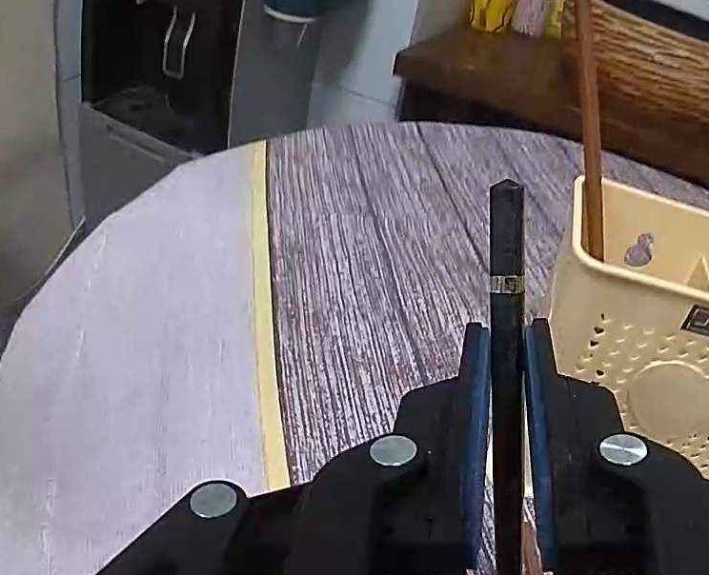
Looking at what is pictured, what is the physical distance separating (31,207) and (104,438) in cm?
78.3

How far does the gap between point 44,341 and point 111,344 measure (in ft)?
0.15

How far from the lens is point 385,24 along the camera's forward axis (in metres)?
0.87

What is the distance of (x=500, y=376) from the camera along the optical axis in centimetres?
11.0

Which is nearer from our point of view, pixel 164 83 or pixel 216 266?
pixel 216 266

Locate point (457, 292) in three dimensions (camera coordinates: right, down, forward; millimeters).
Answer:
(71, 4, 403)

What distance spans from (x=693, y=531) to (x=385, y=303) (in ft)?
1.09

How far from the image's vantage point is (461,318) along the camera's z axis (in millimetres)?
384

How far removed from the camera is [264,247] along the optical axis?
41.1cm

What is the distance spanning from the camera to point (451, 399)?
0.312 feet

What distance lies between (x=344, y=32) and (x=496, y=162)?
0.48 metres

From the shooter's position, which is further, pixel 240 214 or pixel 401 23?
pixel 401 23

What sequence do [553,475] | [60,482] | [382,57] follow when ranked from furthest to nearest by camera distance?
[382,57]
[60,482]
[553,475]

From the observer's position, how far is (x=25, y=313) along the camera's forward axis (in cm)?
33.1

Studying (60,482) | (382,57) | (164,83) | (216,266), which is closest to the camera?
(60,482)

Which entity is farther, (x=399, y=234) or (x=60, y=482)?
(x=399, y=234)

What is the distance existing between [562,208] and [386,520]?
48.6cm

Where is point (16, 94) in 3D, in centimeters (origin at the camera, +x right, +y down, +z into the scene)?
(-55.0, -26.1, 77.4)

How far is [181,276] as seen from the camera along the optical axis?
0.38 m

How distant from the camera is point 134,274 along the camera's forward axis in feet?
1.23

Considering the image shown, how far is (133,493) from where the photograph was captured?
26.1 centimetres

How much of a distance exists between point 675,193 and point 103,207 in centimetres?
91.1

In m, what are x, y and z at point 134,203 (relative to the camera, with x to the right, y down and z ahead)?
(-0.172, -0.057, 0.428)
